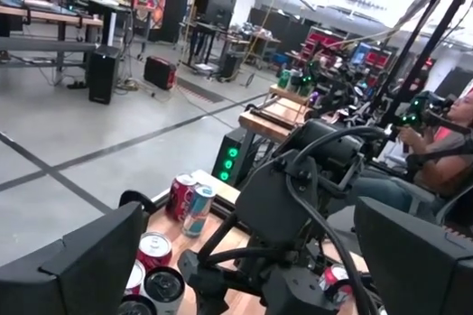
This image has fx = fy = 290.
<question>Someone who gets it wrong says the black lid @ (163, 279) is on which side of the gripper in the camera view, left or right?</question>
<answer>right</answer>
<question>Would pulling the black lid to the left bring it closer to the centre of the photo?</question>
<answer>no</answer>
